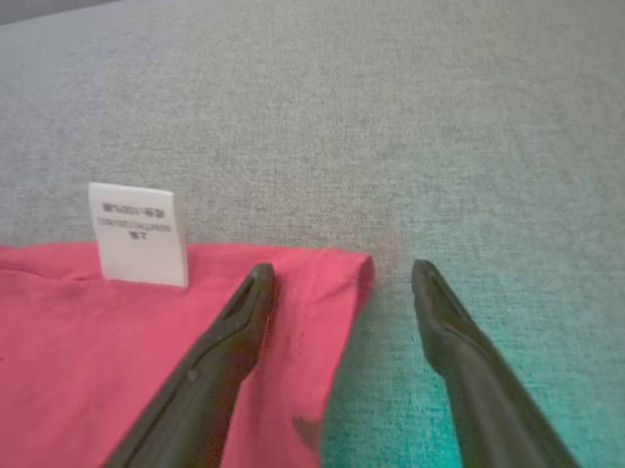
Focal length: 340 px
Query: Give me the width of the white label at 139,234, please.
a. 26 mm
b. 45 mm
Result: a.
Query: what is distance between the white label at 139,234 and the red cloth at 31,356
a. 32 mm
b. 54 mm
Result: b.
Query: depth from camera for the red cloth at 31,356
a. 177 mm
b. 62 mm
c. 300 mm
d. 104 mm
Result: d.
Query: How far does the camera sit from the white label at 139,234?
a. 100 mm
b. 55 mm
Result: a.
